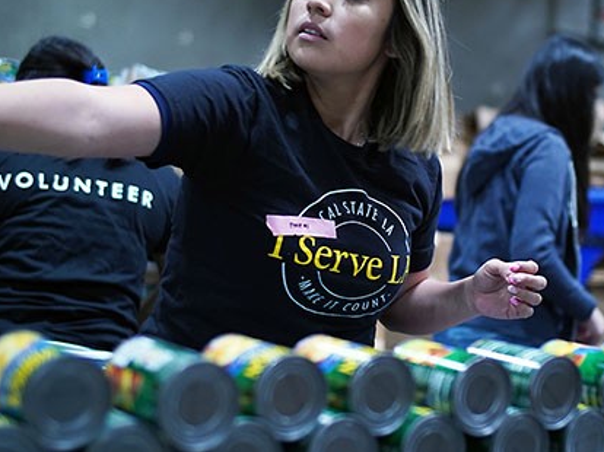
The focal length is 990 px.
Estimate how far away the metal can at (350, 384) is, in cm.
114.1
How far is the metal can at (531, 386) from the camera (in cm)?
127.8
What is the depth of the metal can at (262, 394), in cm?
107.2
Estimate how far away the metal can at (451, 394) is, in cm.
121.4
